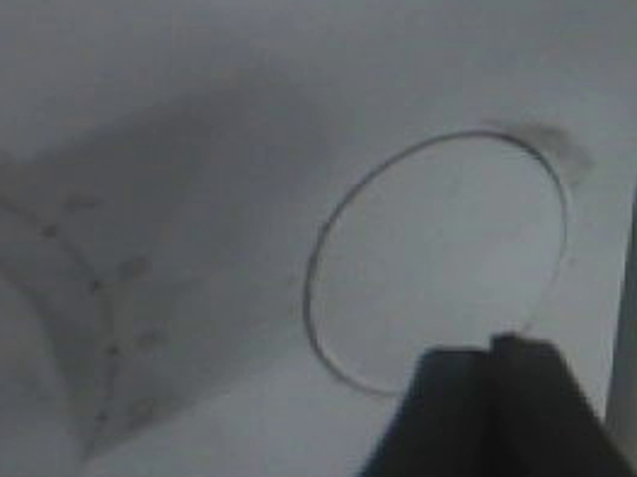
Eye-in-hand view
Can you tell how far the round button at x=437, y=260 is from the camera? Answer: 14.7 cm
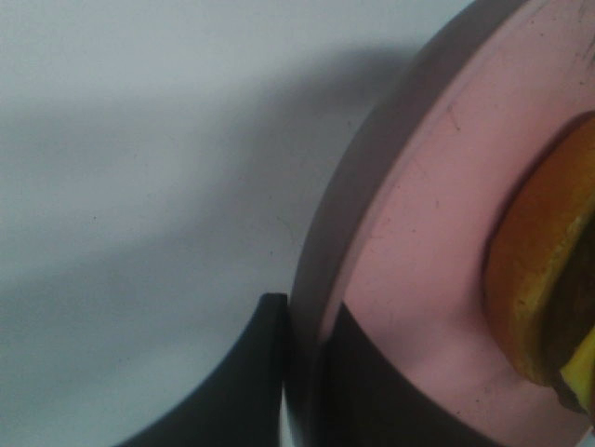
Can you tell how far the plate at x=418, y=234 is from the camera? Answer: 11.5 cm
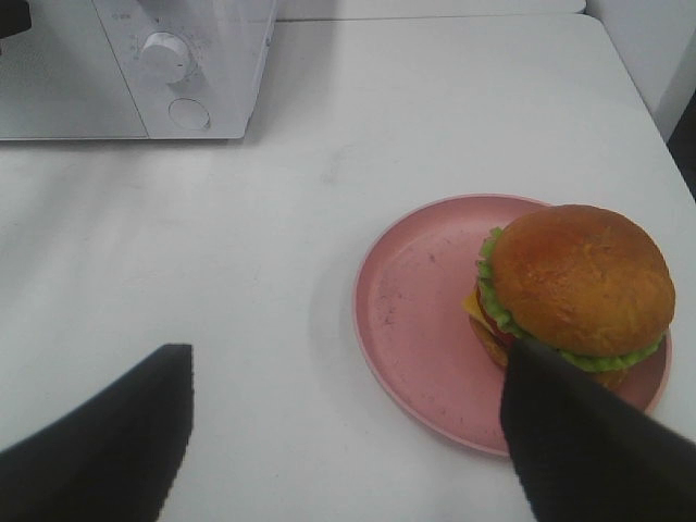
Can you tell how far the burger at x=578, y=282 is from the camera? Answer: 28.8 cm
